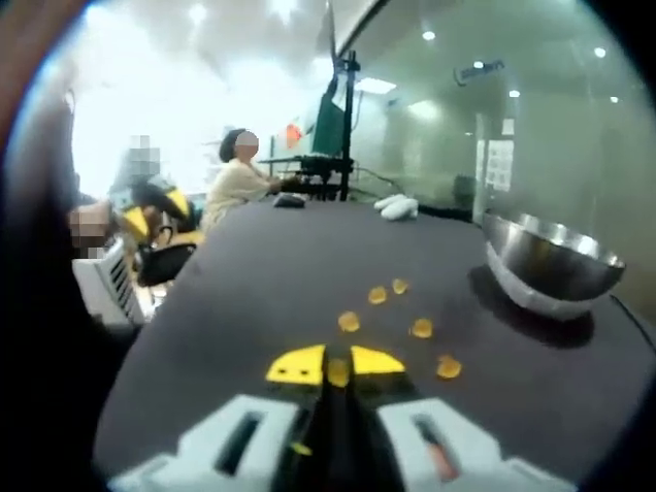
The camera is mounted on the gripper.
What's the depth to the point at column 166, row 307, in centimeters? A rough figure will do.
16 centimeters

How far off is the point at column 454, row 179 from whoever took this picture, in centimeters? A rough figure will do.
68 centimeters

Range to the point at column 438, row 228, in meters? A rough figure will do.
0.48 meters

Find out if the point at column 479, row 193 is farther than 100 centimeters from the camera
no

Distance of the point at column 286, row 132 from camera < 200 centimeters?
no

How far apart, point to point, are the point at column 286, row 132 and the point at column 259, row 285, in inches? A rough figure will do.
166 inches

